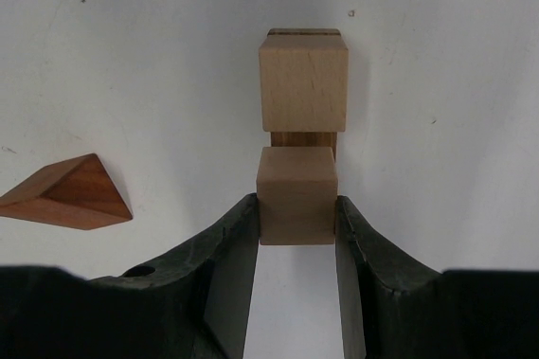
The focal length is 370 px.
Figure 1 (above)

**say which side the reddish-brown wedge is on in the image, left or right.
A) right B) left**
B

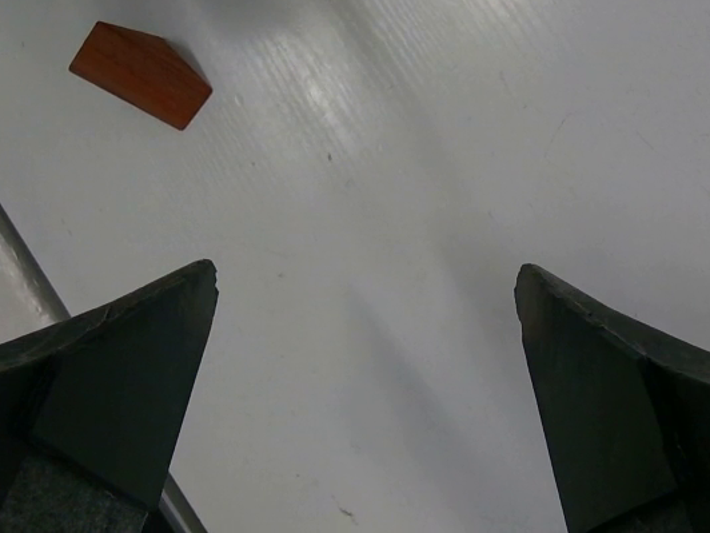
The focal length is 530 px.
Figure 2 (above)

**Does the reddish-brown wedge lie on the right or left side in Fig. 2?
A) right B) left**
B

